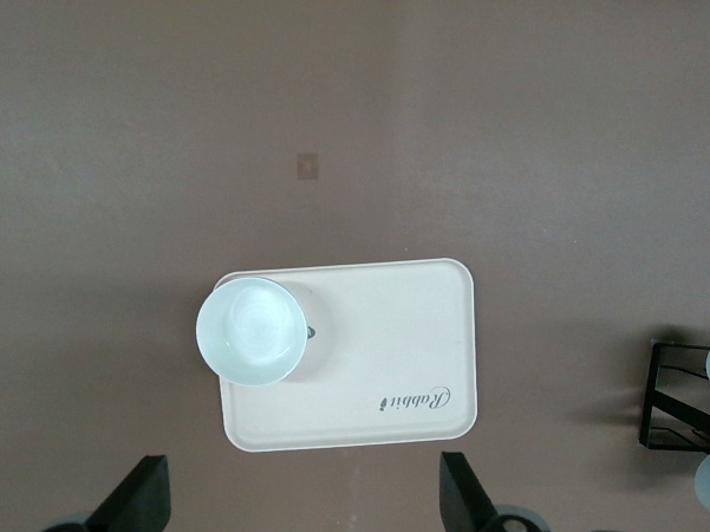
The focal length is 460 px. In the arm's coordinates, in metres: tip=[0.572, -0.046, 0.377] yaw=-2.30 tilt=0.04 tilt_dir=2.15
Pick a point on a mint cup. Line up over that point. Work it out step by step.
Mint cup: pixel (252, 328)
Spot straight below the gripper: (330, 299)
Offset right in the image ≈ -0.091 m
Offset up in the image ≈ -0.029 m
Image right, in the arm's axes = (cos(yaw), sin(yaw)) = (cos(-2.30), sin(-2.30)) = (-0.666, -0.746)
Image up, in the arm's axes = (-sin(yaw), cos(yaw)) = (0.746, -0.666)
Move = offset right × image right + offset up × image up = -0.091 × (-0.666, -0.746) + (-0.029) × (0.746, -0.666) = (0.039, 0.087) m
New position = tip + move = (0.572, -0.046) + (0.039, 0.087) = (0.611, 0.041) m
Distance to move = √(0.039² + 0.087²) = 0.095 m
Lined up before moving (within 0.02 m)? 0.095 ≥ 0.02, so no
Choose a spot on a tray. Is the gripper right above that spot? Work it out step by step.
Tray: pixel (385, 372)
Spot straight below the gripper: (330, 299)
Offset right in the image ≈ 0.064 m
Offset up in the image ≈ -0.089 m
Image right, in the arm's axes = (cos(yaw), sin(yaw)) = (cos(-2.30), sin(-2.30)) = (-0.666, -0.746)
Image up, in the arm's axes = (-sin(yaw), cos(yaw)) = (0.746, -0.666)
Move = offset right × image right + offset up × image up = 0.064 × (-0.666, -0.746) + (-0.089) × (0.746, -0.666) = (-0.109, 0.012) m
New position = tip + move = (0.572, -0.046) + (-0.109, 0.012) = (0.463, -0.034) m
Distance to move = √((-0.109)² + 0.012²) = 0.110 m
Lined up (within 0.02 m)? 0.110 ≥ 0.02, so no
